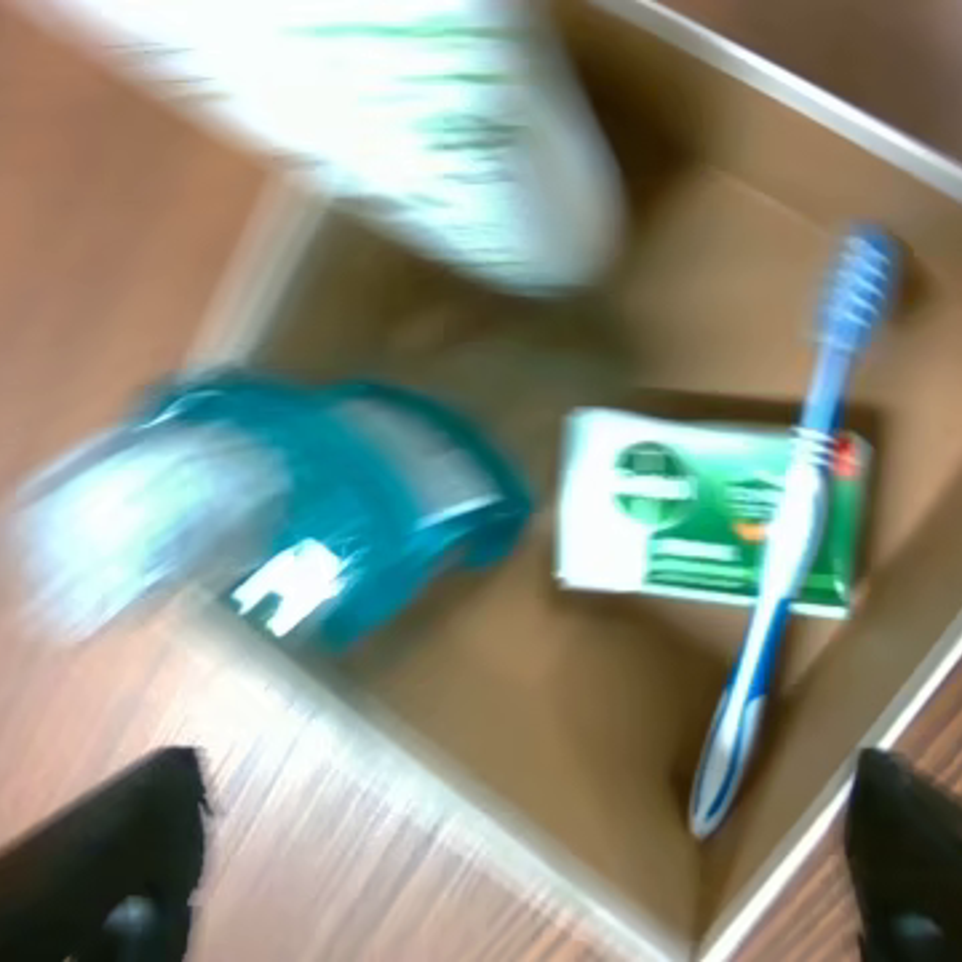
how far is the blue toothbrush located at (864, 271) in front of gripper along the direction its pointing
17.5 cm
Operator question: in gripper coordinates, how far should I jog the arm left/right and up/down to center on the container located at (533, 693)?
right: 0.2 cm, then down: 13.0 cm
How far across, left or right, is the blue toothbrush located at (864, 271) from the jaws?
right: 9.5 cm
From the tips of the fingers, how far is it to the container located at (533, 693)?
21.6 cm
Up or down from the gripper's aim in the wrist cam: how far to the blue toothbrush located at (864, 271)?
up: 1.9 cm
